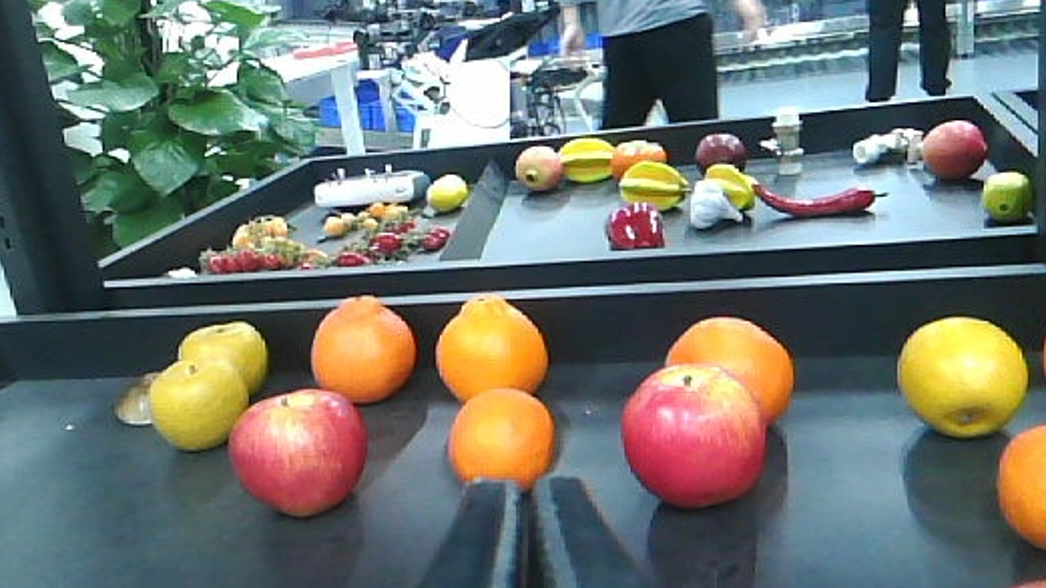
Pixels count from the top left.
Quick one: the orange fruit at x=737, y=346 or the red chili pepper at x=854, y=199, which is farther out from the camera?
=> the red chili pepper
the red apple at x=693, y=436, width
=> 9.1 centimetres
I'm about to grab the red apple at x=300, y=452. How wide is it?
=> 9.5 centimetres
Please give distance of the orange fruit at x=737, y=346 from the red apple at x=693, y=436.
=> 12.5 centimetres
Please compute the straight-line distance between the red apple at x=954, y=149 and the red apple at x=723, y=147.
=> 32.1 centimetres
